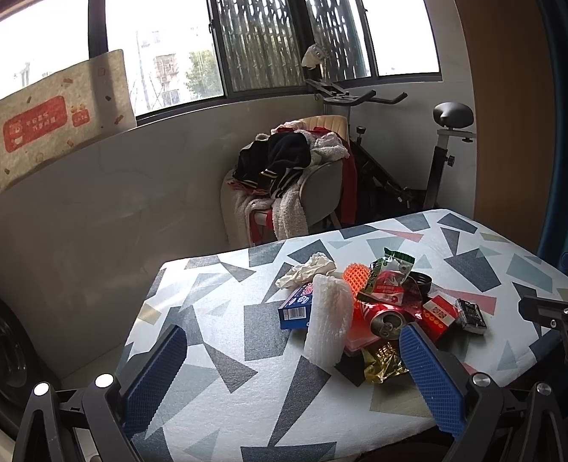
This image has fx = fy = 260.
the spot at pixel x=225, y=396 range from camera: 32.1 centimetres.
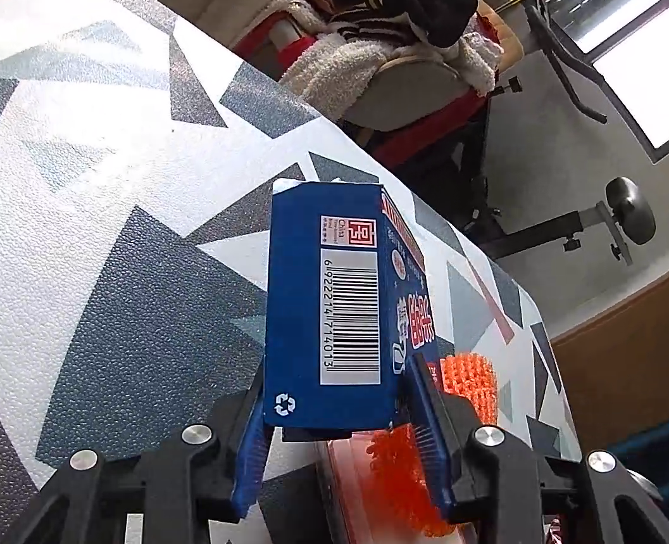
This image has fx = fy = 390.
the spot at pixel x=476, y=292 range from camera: 47.5 centimetres.
